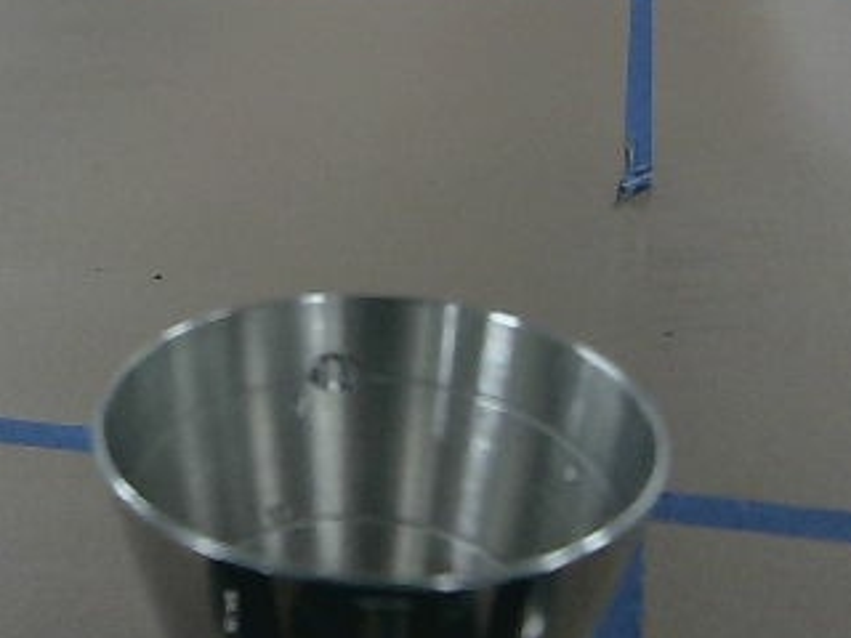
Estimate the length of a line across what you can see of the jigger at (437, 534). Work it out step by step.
Actual size ≈ 7.4 cm
Endpoints: (128, 534), (642, 534)
Apparent size = 642 − 128 = 514 px
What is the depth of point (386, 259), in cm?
39.1
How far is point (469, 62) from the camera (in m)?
0.547
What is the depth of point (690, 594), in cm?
25.4
